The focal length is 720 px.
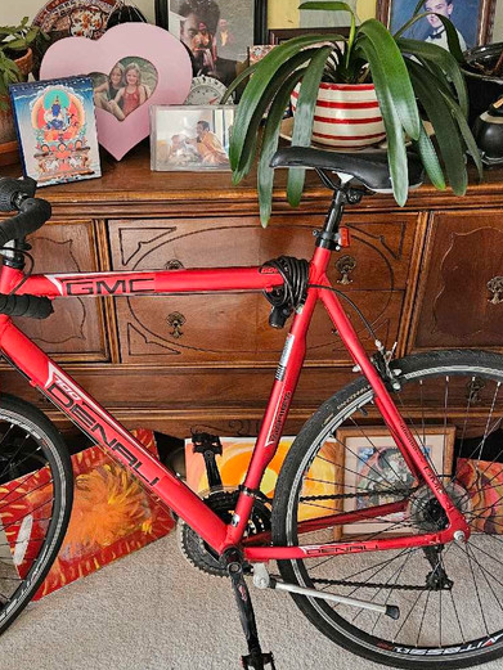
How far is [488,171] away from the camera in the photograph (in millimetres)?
1491

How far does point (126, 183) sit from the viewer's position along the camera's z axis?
4.83 feet

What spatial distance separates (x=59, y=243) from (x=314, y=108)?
58cm

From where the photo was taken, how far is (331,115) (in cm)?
141

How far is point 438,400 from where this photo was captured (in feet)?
5.84

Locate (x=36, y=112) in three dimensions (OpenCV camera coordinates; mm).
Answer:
(-421, -436, 1389)

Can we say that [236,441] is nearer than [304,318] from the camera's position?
No

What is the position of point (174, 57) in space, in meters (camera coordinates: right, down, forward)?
(-0.17, -0.61, 1.57)

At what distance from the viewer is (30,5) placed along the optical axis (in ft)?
5.60

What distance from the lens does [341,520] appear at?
1.57 meters

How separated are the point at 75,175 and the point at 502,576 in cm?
137

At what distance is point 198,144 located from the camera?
150 cm

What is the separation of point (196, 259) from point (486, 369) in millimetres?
616

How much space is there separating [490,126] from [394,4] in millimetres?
417

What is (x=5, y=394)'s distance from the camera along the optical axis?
132 centimetres

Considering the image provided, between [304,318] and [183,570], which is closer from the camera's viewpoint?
[304,318]

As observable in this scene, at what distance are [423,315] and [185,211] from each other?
22.7 inches

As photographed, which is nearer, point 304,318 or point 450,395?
point 304,318

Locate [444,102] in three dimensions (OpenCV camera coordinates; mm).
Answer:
(339, -412, 1317)

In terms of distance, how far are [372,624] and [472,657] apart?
0.72ft

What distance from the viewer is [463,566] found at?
1.83m
